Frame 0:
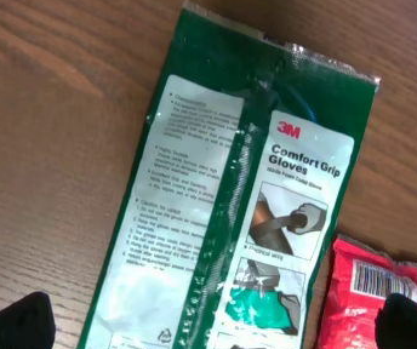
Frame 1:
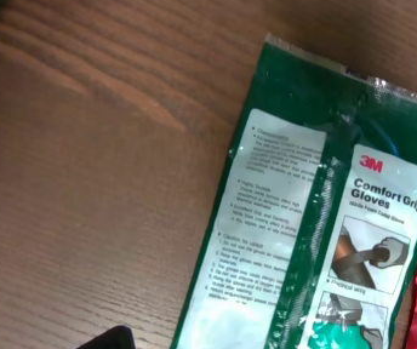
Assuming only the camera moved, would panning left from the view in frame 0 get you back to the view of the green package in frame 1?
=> yes
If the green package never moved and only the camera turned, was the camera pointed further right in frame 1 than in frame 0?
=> no
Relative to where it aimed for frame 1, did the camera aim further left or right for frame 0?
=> right
